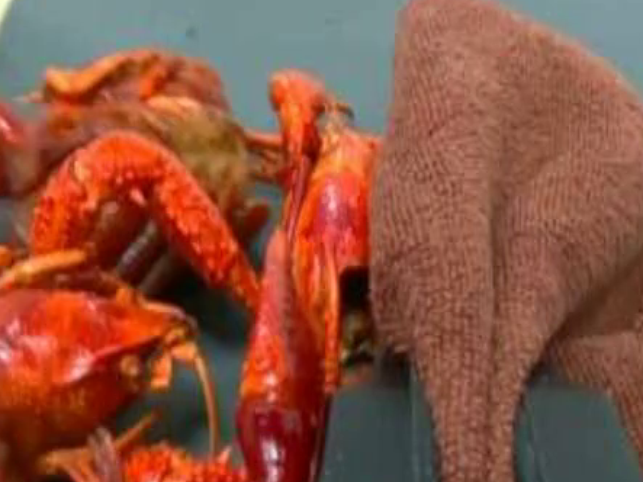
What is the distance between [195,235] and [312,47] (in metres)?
0.14

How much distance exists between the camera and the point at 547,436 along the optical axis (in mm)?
100

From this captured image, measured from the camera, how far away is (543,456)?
3.80 inches

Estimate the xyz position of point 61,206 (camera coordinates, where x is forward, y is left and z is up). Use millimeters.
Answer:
(160, 55, 5)

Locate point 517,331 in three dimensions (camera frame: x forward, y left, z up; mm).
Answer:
(117, -33, -12)

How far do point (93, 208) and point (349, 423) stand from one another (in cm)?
8.1

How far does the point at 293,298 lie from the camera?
14.1 cm

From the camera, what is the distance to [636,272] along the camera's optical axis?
14.2 cm

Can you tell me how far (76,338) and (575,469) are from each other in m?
0.10

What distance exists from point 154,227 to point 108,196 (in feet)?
0.05

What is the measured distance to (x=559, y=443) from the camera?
9.9 cm

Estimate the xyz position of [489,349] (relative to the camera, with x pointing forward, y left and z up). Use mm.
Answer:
(113, -28, -13)

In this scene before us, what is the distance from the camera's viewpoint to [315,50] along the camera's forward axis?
0.28 meters

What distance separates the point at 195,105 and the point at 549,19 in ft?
0.72

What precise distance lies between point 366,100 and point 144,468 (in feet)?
0.50

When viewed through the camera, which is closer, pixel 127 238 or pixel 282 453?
pixel 282 453

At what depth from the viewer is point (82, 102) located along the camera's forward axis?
0.632 ft

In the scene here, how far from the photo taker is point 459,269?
4.65 inches

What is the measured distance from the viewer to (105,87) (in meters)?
0.20
